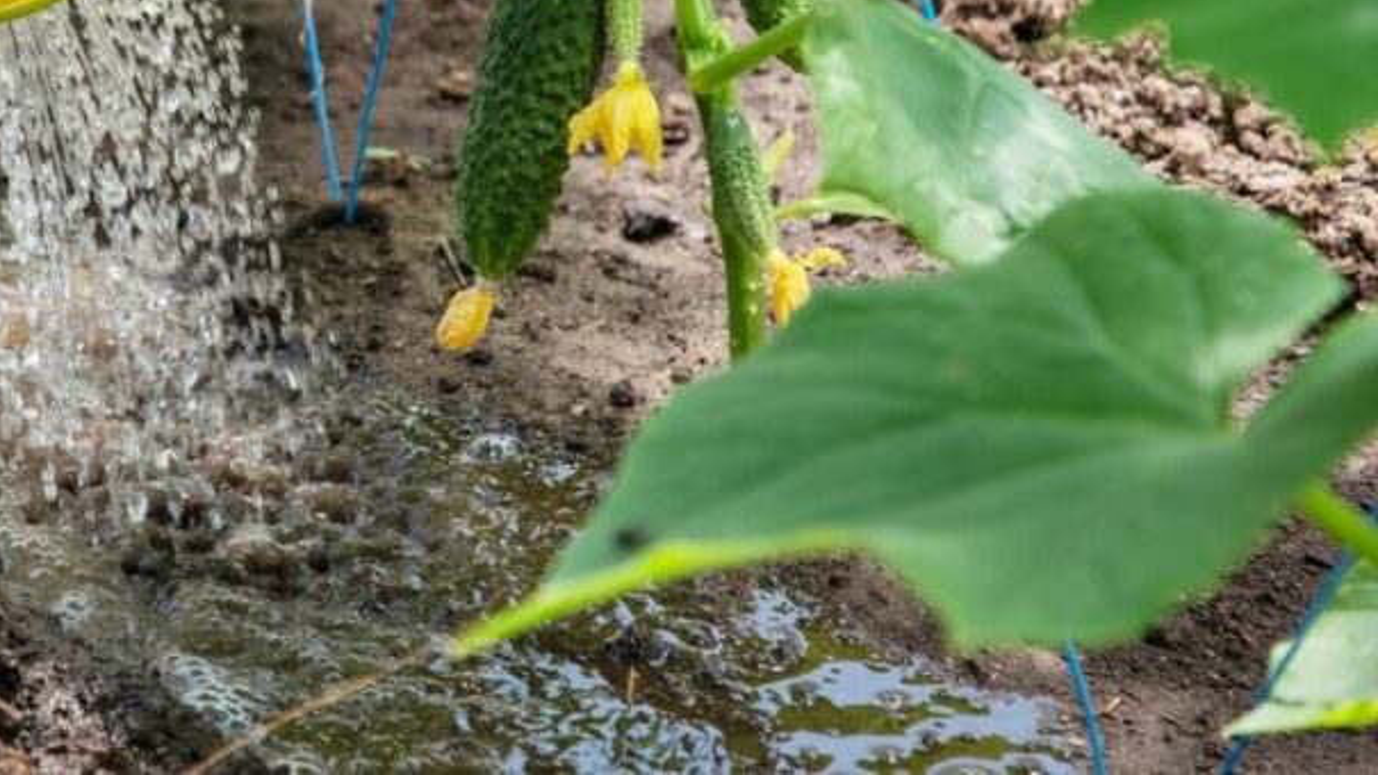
Find the depth of the cucumber leaf seen at (946, 131). Use millimeters. Roughly is fine. Number only.
974
Tell me the distance between the small cucumber seen at (525, 105) and the cucumber leaf seen at (946, 131). Use millimeters. Roughly is fine. Number only.
183
How far is pixel (358, 523) from pixel (115, 317), in millimeters? Roughly is fine. Number only.
140
Where along the depth axis is the small cucumber seen at (525, 105), counting from the camera, in millimeters? Roughly is fine. Number only.
1134
Give me the range from the camera to pixel (60, 555). Use millimeters. Roughly is fine. Number only.
1253
Depth-wise, which is further back, pixel (930, 454) or pixel (115, 317)?
pixel (115, 317)
